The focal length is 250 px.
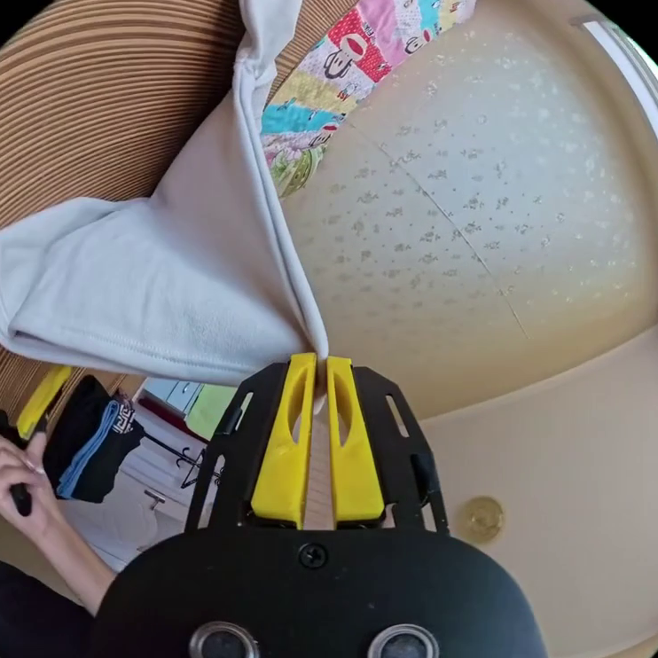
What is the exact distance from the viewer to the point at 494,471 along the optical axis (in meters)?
1.502

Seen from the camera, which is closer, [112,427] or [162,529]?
[112,427]

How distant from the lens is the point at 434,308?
1479mm

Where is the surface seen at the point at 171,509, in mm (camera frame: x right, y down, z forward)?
(-1319, 1450, 1464)

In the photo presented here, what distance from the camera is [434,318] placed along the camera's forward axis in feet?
5.025

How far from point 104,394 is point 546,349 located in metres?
2.374

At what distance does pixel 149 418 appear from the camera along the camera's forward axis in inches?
69.84

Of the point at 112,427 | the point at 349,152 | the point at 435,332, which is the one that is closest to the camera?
the point at 112,427

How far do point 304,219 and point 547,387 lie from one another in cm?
215.9

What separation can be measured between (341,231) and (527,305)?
3.925 feet

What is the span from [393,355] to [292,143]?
1506 mm

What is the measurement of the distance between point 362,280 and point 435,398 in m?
1.299

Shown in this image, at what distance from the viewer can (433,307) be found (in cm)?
147.7

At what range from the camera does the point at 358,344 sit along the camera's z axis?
6.105 feet

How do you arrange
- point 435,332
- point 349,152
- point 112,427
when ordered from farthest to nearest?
1. point 435,332
2. point 349,152
3. point 112,427

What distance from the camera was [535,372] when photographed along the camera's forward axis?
1567 mm

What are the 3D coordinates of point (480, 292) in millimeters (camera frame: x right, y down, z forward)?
(884, -236, 1320)

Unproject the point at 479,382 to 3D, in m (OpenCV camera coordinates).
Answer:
(1.229, 0.405, 1.796)

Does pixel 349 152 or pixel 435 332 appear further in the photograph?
pixel 435 332

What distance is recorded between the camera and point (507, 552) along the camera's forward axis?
3.261ft

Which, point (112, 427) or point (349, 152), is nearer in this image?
point (112, 427)

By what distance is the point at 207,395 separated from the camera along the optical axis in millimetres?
1956

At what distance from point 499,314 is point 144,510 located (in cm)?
300.3
